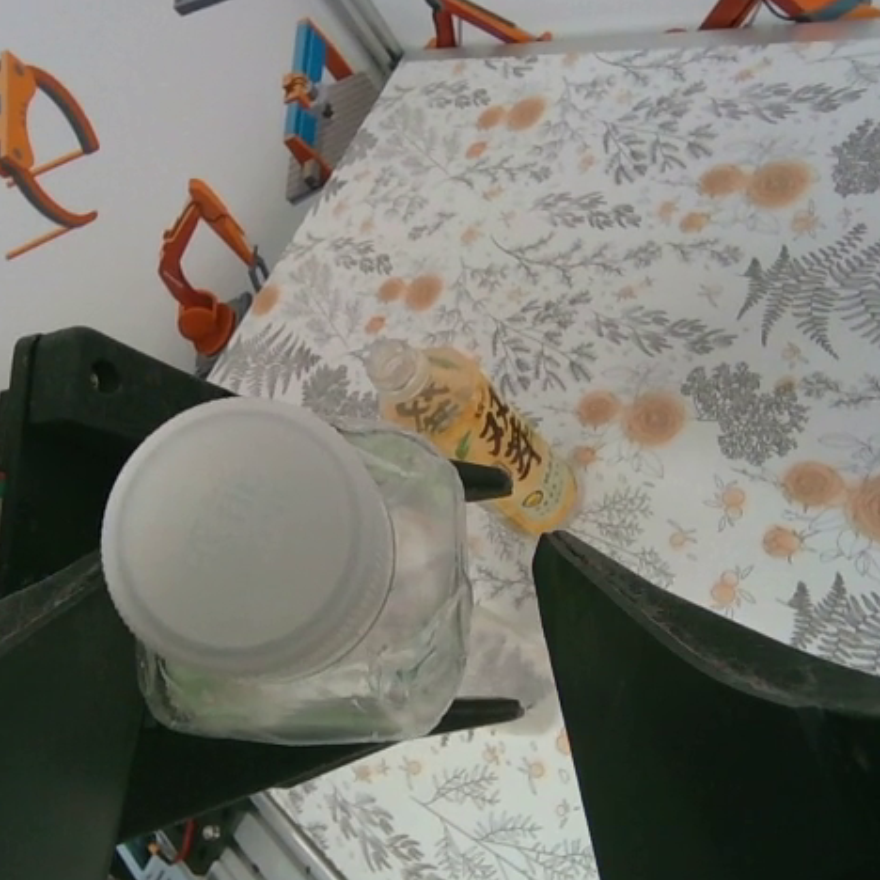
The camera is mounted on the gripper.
Operator: Would the white cap go between two walls 0.082 meters apart?
A) No
B) Yes
Robot: B
Operator: please estimate depth for the yellow-orange bottle
A) 0.194 meters
B) 0.389 meters
Robot: B
Operator: In this picture, how far from the camera is the white cap?
A) 0.327 meters
B) 0.039 meters
C) 0.161 meters
D) 0.079 meters
Robot: D
